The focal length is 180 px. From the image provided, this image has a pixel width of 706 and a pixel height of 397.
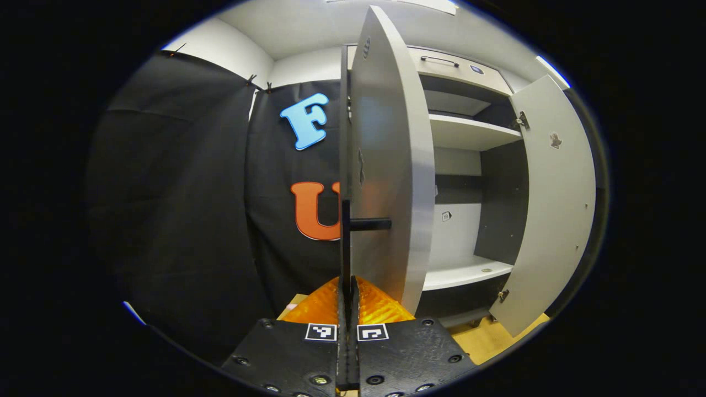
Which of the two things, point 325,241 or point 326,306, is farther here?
point 325,241

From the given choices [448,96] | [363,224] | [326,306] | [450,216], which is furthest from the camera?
[450,216]

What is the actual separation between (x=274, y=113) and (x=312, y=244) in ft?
2.687

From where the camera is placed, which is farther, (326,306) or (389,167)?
(389,167)

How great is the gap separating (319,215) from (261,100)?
0.860m

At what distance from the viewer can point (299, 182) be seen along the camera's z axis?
79.5cm

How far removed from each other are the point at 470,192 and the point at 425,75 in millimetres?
445

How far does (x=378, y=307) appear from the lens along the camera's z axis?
86 mm

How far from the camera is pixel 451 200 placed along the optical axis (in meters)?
0.522

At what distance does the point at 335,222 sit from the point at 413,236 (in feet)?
2.264

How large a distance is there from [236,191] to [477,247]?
109.3 centimetres

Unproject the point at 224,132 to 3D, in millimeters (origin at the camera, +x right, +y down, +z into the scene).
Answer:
(-635, -390, 650)

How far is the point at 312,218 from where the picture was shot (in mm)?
785

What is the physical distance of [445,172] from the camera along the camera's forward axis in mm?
517

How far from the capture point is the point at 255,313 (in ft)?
2.344

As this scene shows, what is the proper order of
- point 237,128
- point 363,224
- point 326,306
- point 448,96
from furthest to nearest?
point 237,128 → point 448,96 → point 363,224 → point 326,306

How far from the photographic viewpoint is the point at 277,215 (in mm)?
803

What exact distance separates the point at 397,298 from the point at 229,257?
872 millimetres

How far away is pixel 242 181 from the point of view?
79.1 cm

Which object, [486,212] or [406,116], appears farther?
[486,212]

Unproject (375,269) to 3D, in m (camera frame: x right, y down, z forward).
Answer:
(0.023, 0.078, 0.163)

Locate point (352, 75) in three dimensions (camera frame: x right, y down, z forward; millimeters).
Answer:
(2, -274, 259)

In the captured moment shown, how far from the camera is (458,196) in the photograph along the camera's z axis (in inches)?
20.39
